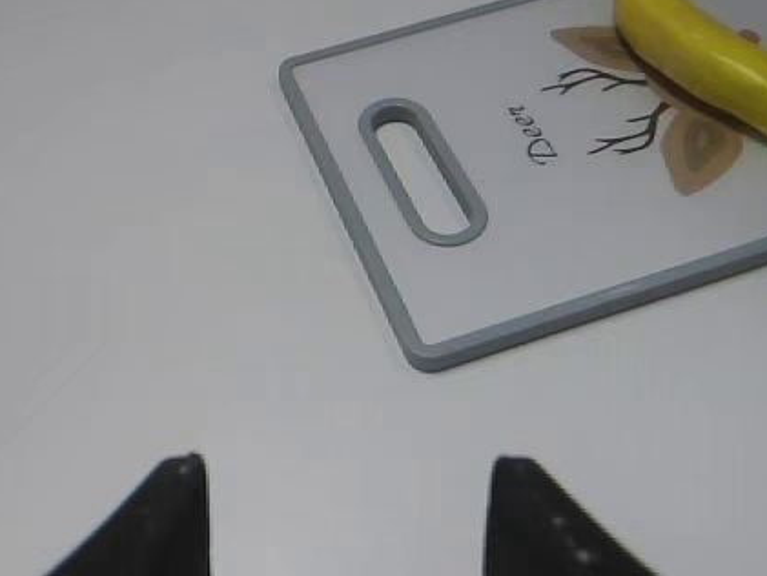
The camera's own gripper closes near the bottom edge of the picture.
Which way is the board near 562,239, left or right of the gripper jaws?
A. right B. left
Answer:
A
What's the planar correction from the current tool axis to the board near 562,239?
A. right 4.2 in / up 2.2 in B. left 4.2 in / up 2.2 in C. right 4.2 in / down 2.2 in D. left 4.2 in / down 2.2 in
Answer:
C
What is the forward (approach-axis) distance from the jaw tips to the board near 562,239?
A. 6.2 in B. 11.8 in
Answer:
B
